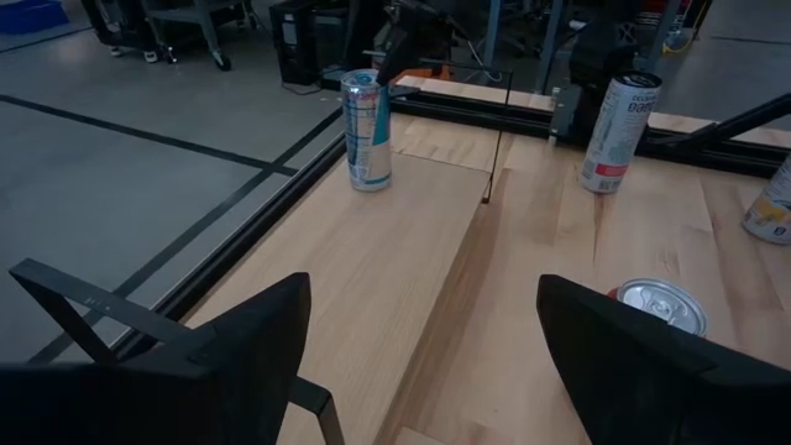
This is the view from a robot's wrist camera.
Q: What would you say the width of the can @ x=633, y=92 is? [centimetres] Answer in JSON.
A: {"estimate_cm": 5.6}
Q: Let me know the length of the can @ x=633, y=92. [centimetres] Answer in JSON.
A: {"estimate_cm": 16.1}
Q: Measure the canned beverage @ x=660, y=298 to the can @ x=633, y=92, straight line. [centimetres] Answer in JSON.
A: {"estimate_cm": 30.6}
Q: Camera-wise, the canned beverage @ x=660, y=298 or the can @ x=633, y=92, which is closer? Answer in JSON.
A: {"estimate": "canned beverage"}
